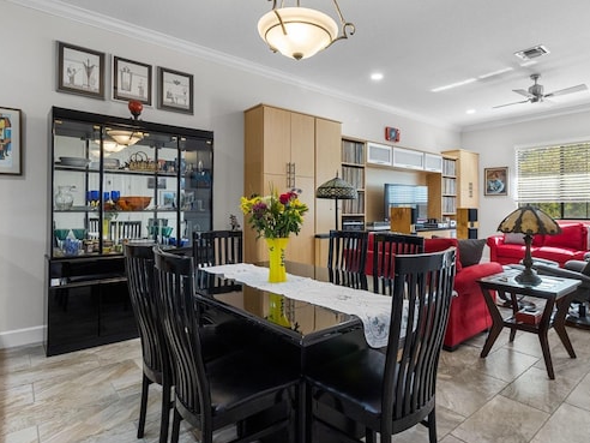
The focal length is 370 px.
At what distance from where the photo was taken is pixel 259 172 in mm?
4241

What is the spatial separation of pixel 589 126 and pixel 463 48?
372 centimetres

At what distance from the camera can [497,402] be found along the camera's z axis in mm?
2175

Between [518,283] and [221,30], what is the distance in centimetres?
353

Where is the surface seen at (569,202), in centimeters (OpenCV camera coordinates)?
(489, -34, 629)

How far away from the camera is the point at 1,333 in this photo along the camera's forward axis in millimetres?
3216

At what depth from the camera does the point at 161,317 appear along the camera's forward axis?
1519 millimetres

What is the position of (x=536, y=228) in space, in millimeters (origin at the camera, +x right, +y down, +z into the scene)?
(1797, 53, 2638)

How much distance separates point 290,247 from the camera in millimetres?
4390

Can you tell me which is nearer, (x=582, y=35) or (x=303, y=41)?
(x=303, y=41)

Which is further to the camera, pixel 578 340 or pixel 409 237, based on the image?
pixel 578 340

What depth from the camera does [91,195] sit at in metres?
3.36

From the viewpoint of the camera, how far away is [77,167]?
10.8 ft

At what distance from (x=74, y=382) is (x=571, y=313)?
14.8 feet

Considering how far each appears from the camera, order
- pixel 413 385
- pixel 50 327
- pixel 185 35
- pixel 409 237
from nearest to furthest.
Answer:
1. pixel 413 385
2. pixel 409 237
3. pixel 50 327
4. pixel 185 35

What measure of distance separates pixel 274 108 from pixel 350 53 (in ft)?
3.52

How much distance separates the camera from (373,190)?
6.25 meters

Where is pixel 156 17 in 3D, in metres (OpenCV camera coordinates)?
(-1.27, -1.88, 3.49)

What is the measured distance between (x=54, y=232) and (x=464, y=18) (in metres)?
4.03

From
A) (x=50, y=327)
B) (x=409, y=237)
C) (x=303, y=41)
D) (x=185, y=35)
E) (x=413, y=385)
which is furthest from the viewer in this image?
(x=185, y=35)

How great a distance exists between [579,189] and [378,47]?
4764 millimetres

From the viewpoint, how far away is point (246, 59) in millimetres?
4373

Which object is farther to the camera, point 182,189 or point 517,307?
point 182,189
